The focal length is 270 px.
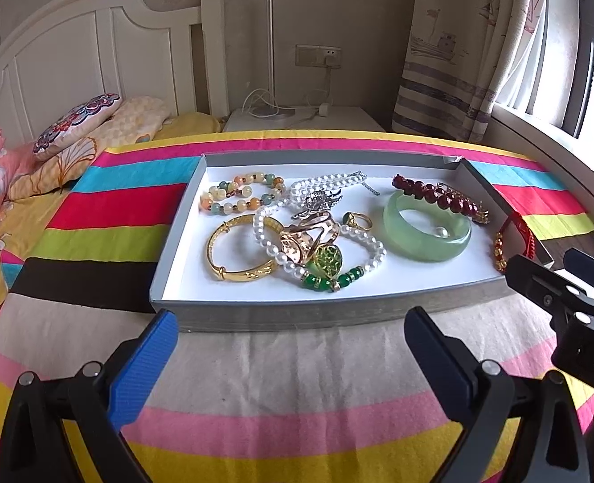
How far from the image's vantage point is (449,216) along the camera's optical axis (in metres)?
0.21

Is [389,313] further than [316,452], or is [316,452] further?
[389,313]

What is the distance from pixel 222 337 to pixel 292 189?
0.14 metres

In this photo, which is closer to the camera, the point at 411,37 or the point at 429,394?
the point at 429,394

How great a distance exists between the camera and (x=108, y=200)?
0.25 m

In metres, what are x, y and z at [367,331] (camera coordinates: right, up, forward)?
(0.042, -0.054, 0.155)

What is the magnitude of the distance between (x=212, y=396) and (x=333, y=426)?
6.4 centimetres

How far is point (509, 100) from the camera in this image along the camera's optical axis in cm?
50.6

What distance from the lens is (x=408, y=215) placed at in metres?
0.23

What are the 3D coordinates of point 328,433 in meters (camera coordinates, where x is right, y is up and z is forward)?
(0.016, -0.095, 0.111)

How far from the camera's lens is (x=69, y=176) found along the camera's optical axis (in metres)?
0.57

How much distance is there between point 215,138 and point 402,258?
0.30m

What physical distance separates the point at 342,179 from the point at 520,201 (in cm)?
25.6

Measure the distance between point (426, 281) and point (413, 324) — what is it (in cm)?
9.3

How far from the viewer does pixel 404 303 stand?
0.14m

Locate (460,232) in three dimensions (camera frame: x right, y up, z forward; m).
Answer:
(0.134, 0.007, 0.196)

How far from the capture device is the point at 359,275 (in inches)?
7.04

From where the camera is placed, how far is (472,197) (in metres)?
0.26

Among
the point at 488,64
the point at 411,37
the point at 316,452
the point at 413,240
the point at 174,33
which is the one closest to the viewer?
the point at 316,452

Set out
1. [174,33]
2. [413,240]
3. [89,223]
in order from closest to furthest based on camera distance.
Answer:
[413,240] < [89,223] < [174,33]

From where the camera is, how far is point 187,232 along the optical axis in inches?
7.73

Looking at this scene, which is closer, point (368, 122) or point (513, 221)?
point (513, 221)

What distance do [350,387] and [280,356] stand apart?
4.3 centimetres
